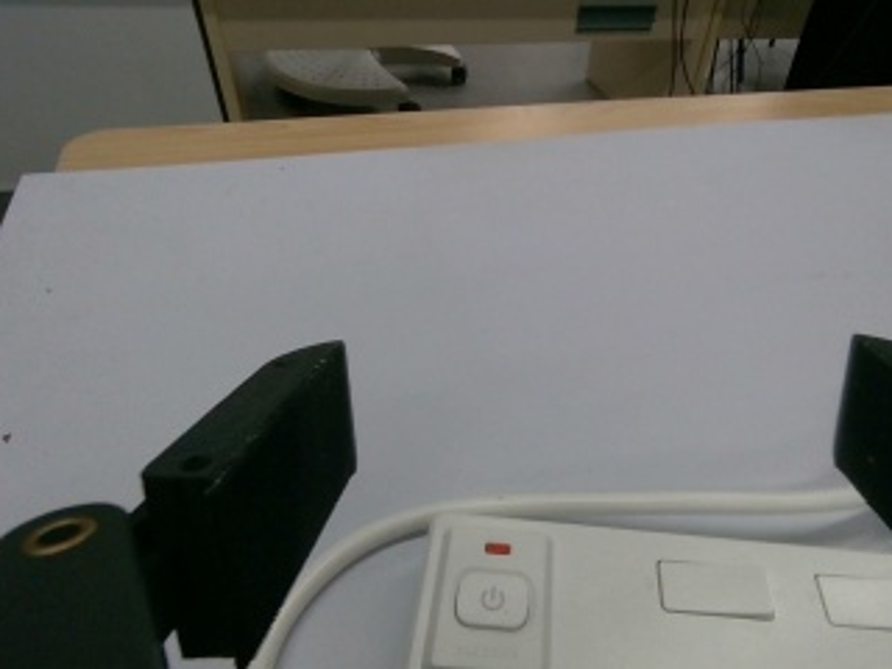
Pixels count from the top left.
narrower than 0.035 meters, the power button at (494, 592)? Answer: yes
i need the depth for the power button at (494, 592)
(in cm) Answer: 15.0 centimeters
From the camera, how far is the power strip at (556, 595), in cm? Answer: 15.4 centimeters
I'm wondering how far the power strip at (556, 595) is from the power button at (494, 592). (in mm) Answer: 16 millimeters
